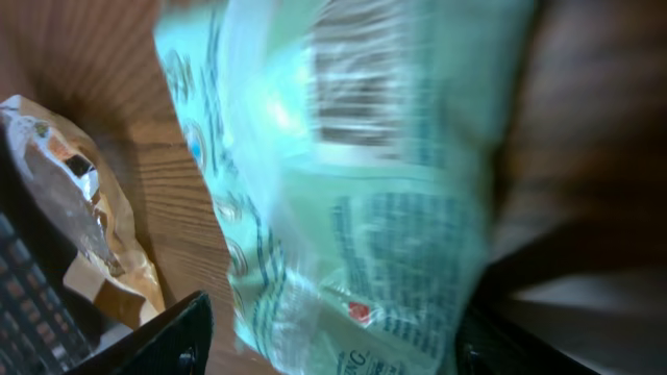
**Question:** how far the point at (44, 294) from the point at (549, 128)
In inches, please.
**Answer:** I get 22.5 in.

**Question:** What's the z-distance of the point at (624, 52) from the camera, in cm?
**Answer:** The camera is 5.4 cm from the point at (624, 52).

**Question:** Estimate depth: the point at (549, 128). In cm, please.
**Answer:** It's roughly 6.5 cm from the lens.

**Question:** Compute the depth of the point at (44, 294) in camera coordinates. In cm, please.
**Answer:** About 43.3 cm from the camera.

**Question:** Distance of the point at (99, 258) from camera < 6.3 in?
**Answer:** no

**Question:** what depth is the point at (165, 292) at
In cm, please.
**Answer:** The point at (165, 292) sits about 27.4 cm away.

